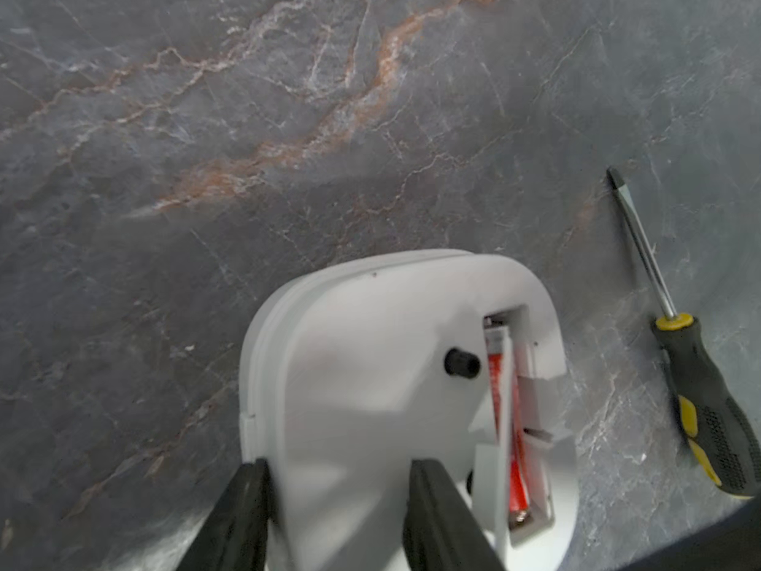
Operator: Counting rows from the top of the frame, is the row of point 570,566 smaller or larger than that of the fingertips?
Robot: larger
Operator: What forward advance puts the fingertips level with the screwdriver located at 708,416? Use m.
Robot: 0.076 metres
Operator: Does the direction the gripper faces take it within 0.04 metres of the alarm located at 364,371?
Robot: yes
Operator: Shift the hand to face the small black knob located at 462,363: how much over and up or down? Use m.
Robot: right 0.033 metres, then up 0.019 metres
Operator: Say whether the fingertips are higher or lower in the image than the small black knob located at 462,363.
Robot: lower
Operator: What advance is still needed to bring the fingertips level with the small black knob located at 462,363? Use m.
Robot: 0.019 metres
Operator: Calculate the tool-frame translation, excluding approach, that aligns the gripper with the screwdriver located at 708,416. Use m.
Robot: right 0.174 metres, then down 0.060 metres
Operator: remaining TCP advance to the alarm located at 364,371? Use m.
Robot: 0.011 metres
